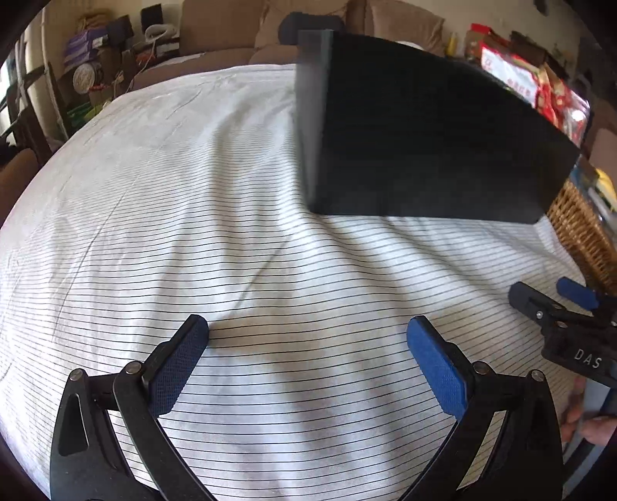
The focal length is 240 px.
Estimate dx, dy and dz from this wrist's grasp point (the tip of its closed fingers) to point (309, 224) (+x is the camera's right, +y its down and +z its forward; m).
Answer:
(0.002, -0.051, 0.028)

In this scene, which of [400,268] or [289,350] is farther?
[400,268]

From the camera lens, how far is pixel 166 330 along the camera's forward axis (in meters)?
0.108

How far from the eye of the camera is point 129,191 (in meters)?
0.176

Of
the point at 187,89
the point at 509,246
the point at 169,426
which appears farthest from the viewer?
the point at 187,89

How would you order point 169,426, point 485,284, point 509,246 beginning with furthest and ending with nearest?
point 509,246 > point 485,284 > point 169,426

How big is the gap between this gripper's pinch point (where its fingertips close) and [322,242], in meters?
0.045

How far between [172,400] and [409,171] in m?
0.173

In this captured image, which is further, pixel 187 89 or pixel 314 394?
pixel 187 89

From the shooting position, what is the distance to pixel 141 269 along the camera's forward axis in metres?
0.129

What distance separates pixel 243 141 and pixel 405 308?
0.219 m

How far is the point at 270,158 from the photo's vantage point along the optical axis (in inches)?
8.18

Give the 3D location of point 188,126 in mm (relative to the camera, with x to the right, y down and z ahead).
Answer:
(-158, -163, 259)

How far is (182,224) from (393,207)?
152 mm

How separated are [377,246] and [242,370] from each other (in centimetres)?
11.0

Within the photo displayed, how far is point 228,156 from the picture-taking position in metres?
0.209

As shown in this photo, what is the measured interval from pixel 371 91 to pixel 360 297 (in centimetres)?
11.0

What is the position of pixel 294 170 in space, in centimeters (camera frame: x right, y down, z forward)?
(-1.1, -6.7, 19.6)

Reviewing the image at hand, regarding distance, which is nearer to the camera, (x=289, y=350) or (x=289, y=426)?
(x=289, y=426)

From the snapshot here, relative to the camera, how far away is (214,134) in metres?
0.238

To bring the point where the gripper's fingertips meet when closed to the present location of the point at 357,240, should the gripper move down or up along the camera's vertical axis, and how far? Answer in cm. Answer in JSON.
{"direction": "up", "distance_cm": 4.0}

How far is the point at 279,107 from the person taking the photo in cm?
29.7

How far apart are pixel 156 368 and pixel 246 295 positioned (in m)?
0.068

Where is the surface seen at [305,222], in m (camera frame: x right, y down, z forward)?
(-0.001, -0.017, 0.160)

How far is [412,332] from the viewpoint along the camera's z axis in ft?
0.338

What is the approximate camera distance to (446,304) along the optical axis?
0.127 metres

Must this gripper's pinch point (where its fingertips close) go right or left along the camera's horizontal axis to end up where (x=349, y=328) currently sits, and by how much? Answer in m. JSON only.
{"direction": "right", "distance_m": 0.022}
